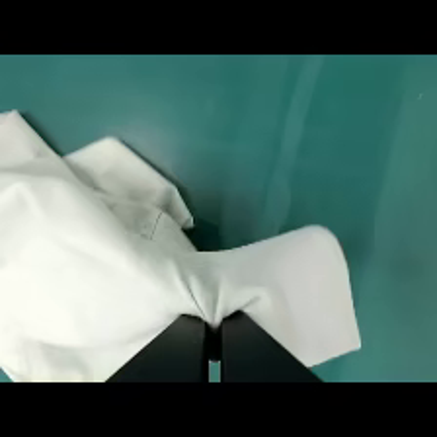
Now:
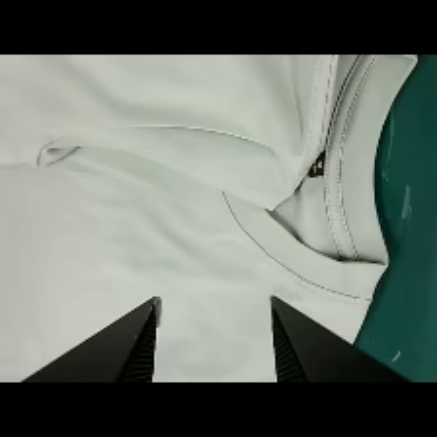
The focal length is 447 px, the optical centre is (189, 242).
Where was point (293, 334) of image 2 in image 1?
on the gripper
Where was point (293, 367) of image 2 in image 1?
on the gripper
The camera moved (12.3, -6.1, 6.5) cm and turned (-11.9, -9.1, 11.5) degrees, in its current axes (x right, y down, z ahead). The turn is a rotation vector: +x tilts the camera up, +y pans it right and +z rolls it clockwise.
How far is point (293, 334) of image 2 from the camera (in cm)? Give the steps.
Match in image 1: it moves with the camera, so can't triangulate
Depth ~ 14.7 cm
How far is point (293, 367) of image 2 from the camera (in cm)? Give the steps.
Match in image 1: it moves with the camera, so can't triangulate
Depth ~ 14.9 cm
